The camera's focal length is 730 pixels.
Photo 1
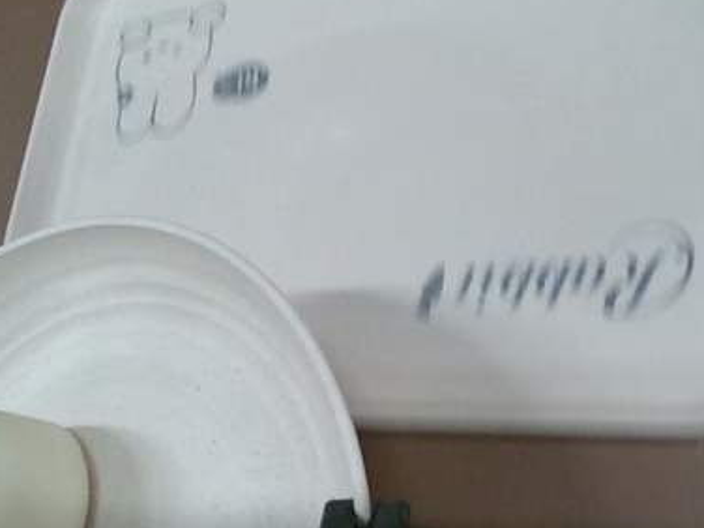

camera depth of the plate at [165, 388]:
21.4cm
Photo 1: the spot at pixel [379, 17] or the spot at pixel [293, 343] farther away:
The spot at pixel [379, 17]
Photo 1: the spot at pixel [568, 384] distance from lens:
20.5cm
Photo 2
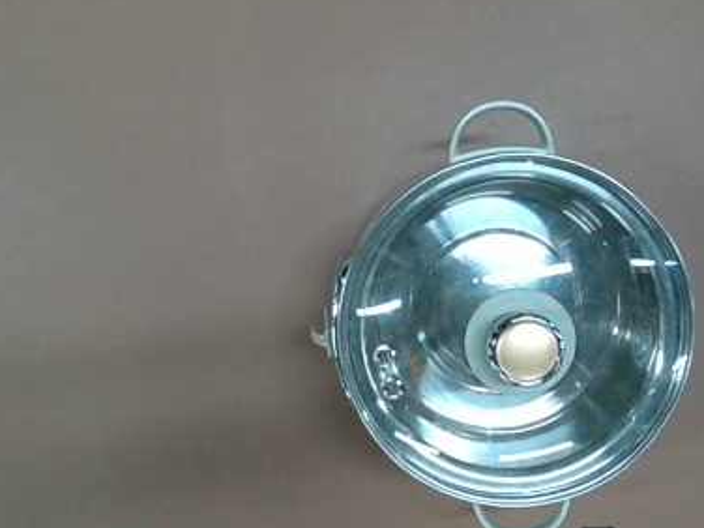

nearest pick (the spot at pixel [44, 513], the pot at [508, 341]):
The pot at [508, 341]
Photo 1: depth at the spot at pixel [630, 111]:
22.4cm
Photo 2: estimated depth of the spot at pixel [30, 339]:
64.4cm
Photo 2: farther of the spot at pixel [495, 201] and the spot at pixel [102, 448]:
The spot at pixel [102, 448]
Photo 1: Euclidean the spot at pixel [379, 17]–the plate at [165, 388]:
16.3cm
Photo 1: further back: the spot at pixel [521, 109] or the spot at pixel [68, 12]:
The spot at pixel [68, 12]
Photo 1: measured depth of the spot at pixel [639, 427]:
19.2cm
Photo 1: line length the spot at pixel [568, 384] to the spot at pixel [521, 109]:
9.5cm
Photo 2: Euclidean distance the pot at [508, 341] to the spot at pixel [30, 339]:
42.6cm
